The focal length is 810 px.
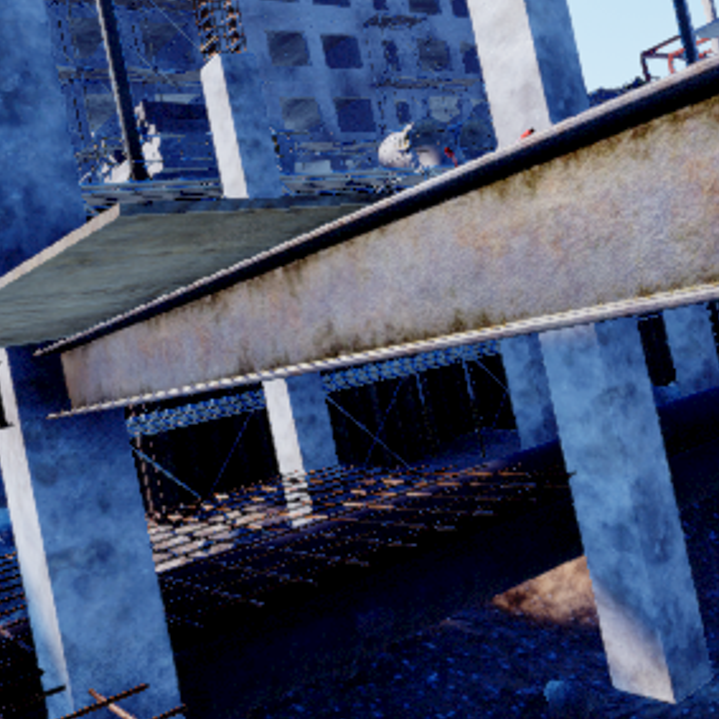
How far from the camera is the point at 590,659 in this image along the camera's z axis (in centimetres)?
1057

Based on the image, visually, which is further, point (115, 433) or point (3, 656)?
point (3, 656)

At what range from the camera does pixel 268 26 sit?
4685 cm

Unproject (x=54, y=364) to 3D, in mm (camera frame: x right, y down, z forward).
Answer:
(-1730, 23, 4397)

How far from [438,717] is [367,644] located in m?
1.48

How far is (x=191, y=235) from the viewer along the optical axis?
73.5 inches

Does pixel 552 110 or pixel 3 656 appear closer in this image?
pixel 3 656

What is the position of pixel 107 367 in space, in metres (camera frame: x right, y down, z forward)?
(-1.26, 0.03, 3.90)

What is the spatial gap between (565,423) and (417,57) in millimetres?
50725

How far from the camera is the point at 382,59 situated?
52.1 meters

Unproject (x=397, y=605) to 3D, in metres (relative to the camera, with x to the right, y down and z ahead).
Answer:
(0.32, 2.44, 8.25)

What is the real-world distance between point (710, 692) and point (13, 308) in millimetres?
9138

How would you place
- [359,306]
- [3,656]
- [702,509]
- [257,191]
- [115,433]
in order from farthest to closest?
[702,509] → [257,191] → [3,656] → [115,433] → [359,306]

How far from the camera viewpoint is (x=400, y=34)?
175 feet

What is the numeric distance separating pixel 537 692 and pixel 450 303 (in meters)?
8.53

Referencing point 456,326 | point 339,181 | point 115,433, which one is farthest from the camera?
point 339,181

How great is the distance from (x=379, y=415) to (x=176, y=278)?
1551 cm

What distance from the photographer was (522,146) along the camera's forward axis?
5.37 ft

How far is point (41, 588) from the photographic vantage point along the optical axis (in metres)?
4.41

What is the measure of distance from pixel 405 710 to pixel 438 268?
781cm

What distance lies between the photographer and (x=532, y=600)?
11.8 m

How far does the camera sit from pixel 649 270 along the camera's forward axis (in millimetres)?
1650

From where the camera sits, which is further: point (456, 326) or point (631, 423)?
point (631, 423)
